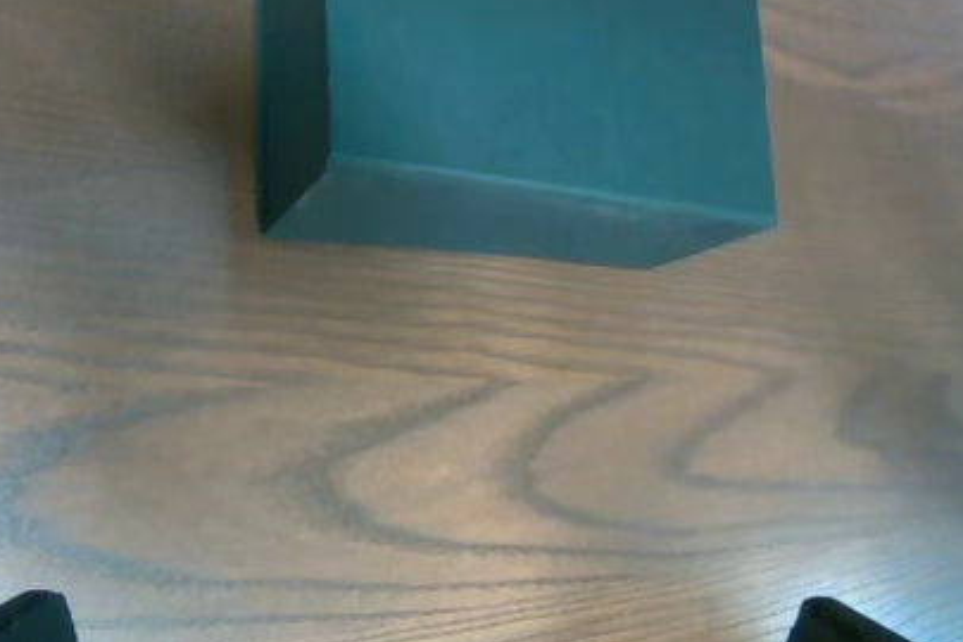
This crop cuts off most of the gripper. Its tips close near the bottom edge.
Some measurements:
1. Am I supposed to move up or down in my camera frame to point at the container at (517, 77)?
up
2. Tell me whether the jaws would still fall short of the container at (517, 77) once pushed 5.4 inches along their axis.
yes
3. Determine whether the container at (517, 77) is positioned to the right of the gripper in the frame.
yes
